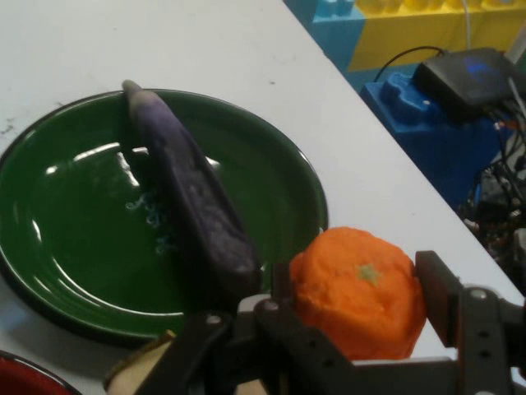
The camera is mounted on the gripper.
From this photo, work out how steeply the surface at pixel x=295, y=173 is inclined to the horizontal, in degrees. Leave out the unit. 51
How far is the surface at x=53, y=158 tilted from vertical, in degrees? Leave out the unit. 40
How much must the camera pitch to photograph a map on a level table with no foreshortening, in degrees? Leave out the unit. 44
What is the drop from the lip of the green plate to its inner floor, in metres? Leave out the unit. 0.03
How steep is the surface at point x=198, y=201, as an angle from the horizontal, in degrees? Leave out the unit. 4
